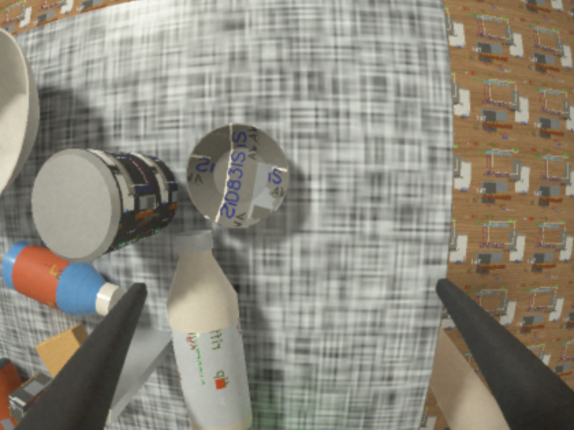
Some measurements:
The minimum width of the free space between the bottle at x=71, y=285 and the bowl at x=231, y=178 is 0.104 meters.
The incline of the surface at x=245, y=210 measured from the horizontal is 47 deg.
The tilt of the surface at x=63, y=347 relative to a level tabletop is 0 deg.
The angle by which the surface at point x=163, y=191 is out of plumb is 0 deg.
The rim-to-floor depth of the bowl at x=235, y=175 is 0.019 meters.
